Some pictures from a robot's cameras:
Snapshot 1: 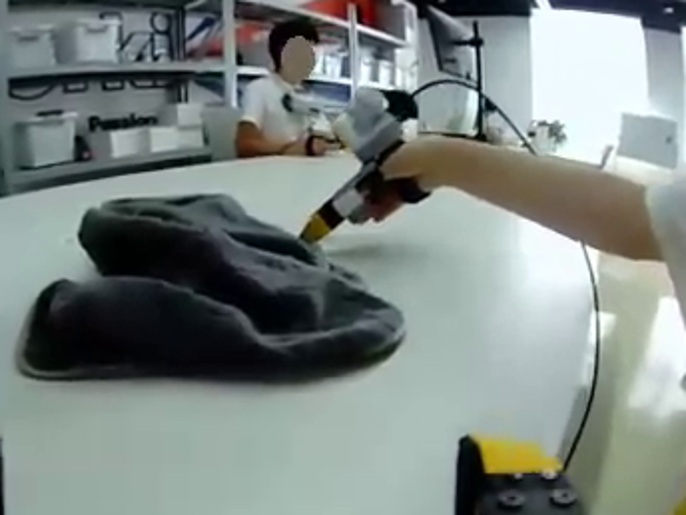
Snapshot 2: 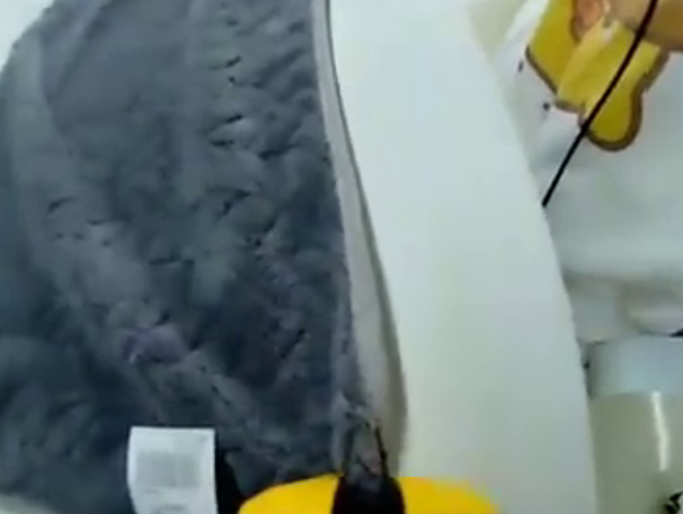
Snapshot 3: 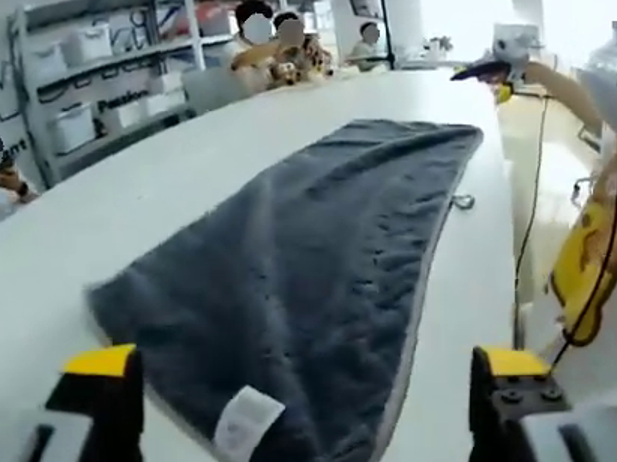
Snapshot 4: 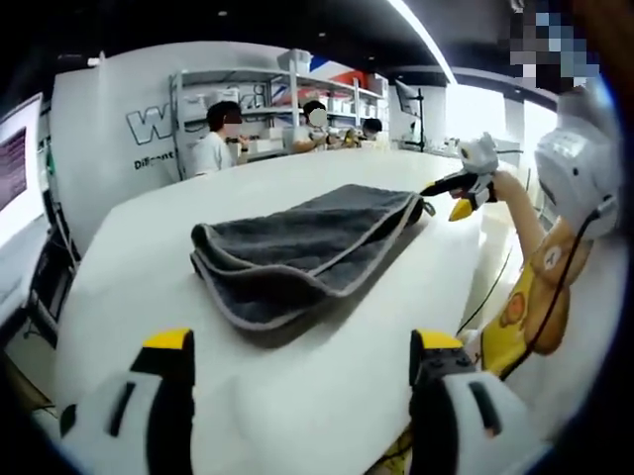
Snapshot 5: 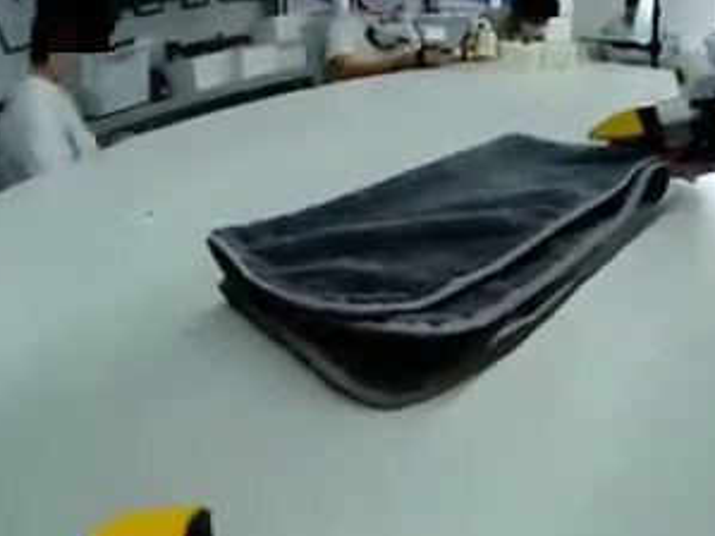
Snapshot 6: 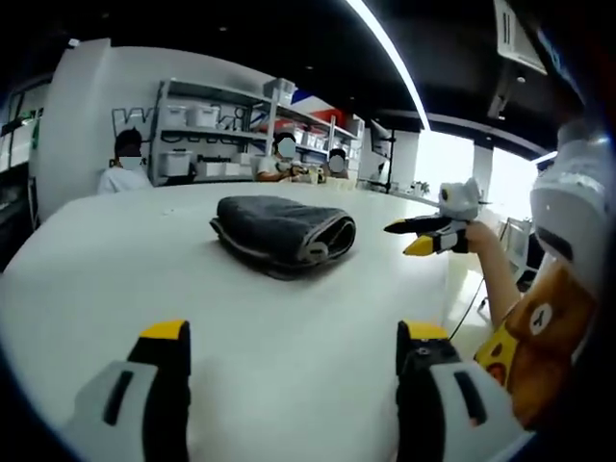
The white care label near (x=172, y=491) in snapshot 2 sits 12 cm from the camera.
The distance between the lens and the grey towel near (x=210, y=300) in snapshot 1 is 27 cm.
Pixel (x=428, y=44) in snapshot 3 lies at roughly 306 cm from the camera.
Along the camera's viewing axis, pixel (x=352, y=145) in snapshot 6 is 488 cm out.
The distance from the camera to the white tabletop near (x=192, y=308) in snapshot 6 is 17 cm.
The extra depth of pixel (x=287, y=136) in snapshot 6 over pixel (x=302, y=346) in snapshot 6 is 177 cm.
